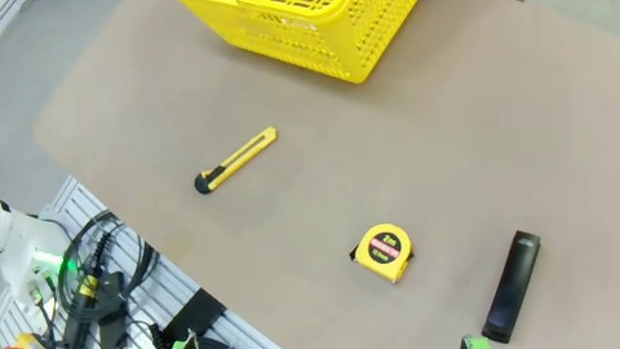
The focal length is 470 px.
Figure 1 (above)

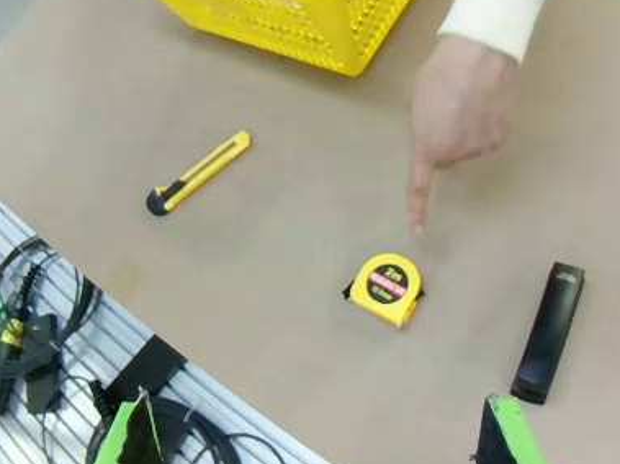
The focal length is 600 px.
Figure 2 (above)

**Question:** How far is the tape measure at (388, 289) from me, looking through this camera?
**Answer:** 53.3 centimeters

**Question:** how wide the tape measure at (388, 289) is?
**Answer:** 6.2 centimeters

